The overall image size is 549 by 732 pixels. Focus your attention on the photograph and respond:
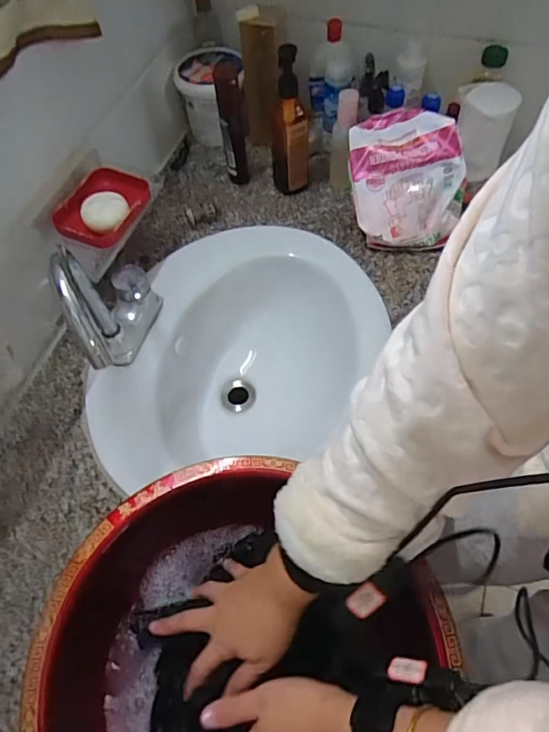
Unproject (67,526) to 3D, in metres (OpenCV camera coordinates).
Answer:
(-0.260, 0.202, 0.637)

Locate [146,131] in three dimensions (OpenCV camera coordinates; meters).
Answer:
(-0.267, -0.489, 1.058)

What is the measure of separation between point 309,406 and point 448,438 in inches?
24.01

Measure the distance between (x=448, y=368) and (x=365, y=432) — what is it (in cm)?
7.6

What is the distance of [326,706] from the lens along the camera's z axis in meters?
0.391

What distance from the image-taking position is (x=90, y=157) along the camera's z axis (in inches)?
31.44

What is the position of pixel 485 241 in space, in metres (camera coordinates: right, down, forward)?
(0.108, -0.064, 0.259)

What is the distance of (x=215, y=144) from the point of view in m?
1.059

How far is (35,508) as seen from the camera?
2.137 feet

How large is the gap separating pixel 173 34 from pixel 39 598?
1.005m

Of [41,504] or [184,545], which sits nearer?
[184,545]

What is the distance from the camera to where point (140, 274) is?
2.486 ft

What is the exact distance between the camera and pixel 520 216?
234 mm

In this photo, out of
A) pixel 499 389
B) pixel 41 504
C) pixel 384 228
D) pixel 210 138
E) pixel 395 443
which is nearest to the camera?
pixel 499 389

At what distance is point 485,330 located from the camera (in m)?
0.260

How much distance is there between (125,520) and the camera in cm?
52.2

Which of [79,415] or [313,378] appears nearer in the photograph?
[79,415]

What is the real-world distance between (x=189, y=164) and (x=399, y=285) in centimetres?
53.0

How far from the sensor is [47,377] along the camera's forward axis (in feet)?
2.498

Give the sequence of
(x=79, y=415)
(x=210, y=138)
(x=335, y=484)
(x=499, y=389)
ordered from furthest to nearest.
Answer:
1. (x=210, y=138)
2. (x=79, y=415)
3. (x=335, y=484)
4. (x=499, y=389)

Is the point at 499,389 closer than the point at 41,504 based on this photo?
Yes

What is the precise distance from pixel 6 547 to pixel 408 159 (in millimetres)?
781

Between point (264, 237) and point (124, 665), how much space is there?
66.2 cm
